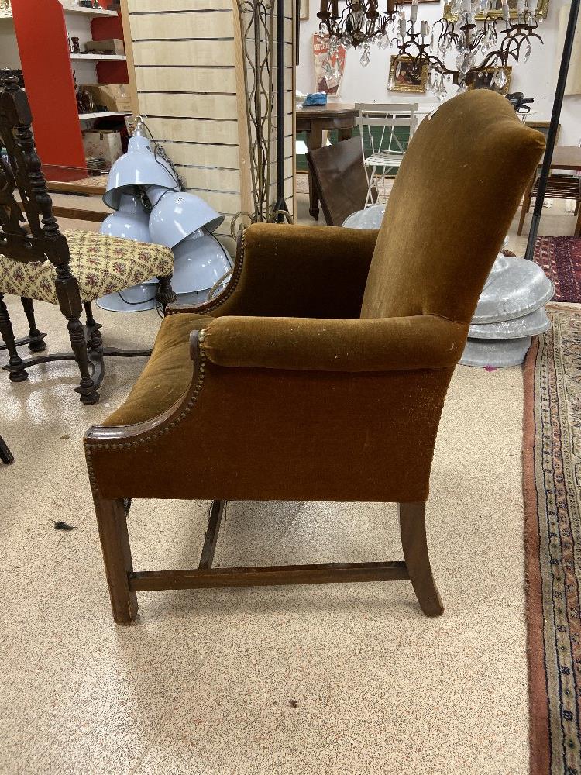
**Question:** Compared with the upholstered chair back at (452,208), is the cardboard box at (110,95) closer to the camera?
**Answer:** No.

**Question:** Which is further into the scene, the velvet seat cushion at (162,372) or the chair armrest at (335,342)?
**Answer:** The velvet seat cushion.

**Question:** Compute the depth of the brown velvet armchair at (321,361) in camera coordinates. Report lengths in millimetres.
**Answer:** Approx. 1376 millimetres.

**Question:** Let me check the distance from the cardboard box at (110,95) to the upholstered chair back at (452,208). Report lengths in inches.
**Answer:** Approx. 142.7 inches.

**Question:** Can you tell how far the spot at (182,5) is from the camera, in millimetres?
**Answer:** Approx. 2980 millimetres.

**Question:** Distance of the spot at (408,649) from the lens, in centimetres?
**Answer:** Approx. 164.3 centimetres.

